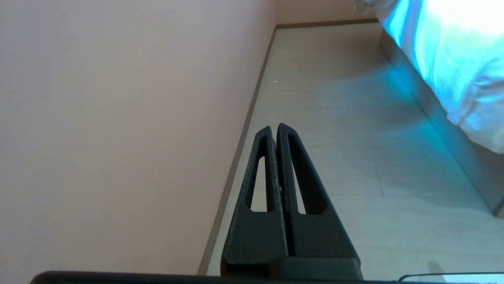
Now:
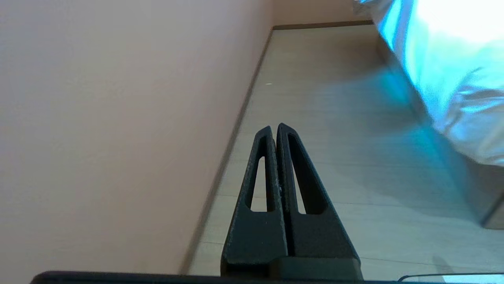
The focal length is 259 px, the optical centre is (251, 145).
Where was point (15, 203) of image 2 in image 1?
[71, 185]
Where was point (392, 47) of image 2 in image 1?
[399, 43]
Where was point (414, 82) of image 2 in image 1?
[424, 76]
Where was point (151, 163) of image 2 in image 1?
[177, 155]
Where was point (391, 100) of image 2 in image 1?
[397, 96]
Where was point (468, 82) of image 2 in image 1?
[485, 73]
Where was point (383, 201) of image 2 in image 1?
[395, 193]
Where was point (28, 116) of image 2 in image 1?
[81, 103]
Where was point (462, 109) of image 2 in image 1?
[478, 100]
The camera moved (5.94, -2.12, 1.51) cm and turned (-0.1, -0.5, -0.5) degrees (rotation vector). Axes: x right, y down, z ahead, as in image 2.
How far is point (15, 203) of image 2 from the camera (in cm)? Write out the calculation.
Same point in image 1: (71, 185)
Lens distortion: small
Corrected for the turn = (71, 185) rotated by (0.1, 0.5, 0.5) degrees = (74, 183)
Disparity in x = 74 - 15 = 59 px
Pixels from centre = 74 - 251 = -177 px
Depth = (focal length * move right - pixels from centre * move ahead) / disparity = (259 * 5.94 - (-177) * 1.51) / 59 = (1538.46 - (-267.27)) / 59 = 1805.73 / 59 = 30.6 cm
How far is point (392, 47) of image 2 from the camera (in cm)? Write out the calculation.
Same point in image 1: (399, 43)
Lens distortion: small
Corrected for the turn = (399, 43) rotated by (0.1, 0.5, 0.5) degrees = (403, 43)
Disparity in x = 403 - 392 = 11 px
Pixels from centre = 403 - 251 = 152 px
Depth = (focal length * move right - pixels from centre * move ahead) / disparity = (259 * 5.94 - 152 * 1.51) / 11 = (1538.46 - 229.52) / 11 = 1308.94 / 11 = 119.0 cm
